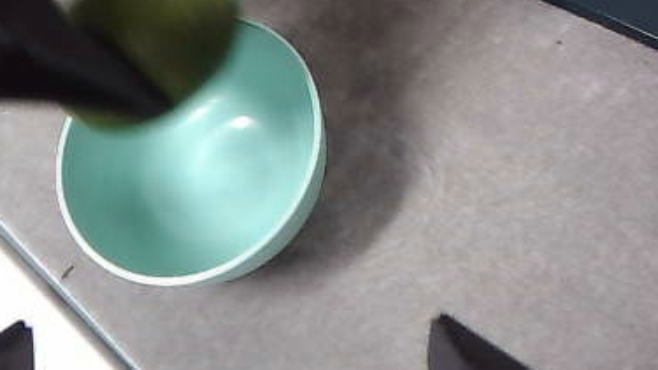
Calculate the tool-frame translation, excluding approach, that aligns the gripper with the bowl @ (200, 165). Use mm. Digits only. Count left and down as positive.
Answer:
14, 70
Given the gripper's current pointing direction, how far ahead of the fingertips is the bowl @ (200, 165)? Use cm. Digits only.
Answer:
24.7
